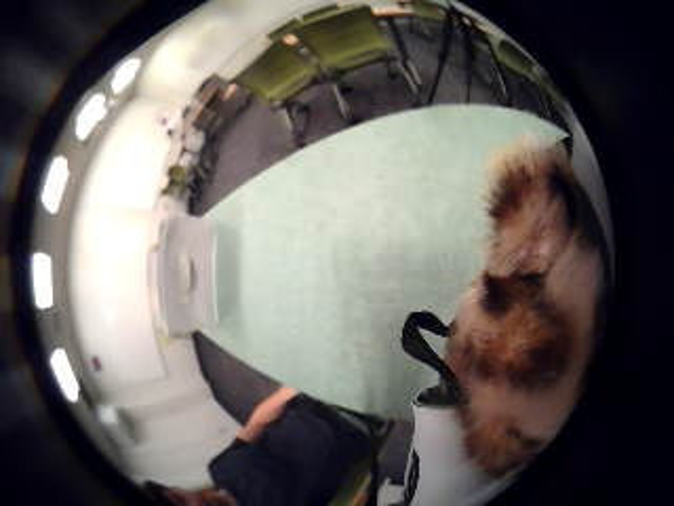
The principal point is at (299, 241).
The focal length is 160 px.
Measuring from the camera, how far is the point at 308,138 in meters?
1.176

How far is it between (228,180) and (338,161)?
78.41 inches

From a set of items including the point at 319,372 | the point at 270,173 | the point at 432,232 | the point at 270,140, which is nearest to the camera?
the point at 432,232

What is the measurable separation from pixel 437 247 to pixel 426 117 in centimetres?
18.8

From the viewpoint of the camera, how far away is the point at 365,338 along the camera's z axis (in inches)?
7.80

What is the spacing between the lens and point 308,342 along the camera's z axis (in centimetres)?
25.4

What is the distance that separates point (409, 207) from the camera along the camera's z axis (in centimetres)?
17.7

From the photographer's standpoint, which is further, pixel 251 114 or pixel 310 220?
pixel 251 114

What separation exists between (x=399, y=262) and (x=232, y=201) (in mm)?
399

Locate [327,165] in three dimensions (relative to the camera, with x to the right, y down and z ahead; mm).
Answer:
(46, -126, 251)

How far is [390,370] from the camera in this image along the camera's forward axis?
0.170 m

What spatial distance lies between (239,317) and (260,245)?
0.658ft

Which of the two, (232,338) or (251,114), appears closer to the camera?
(232,338)

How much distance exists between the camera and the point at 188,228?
384mm

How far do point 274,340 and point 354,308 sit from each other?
189mm

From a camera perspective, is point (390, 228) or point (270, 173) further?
point (270, 173)

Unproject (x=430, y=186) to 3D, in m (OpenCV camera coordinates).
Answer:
(0.162, -0.069, 0.161)

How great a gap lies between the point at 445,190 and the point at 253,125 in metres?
2.159

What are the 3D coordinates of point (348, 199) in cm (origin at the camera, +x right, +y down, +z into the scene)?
(7.1, -6.3, 22.7)

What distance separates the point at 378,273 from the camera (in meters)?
0.197

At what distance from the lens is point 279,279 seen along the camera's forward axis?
0.298 m

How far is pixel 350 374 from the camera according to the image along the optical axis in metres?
0.203

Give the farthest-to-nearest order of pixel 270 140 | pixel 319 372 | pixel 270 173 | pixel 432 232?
pixel 270 140, pixel 270 173, pixel 319 372, pixel 432 232
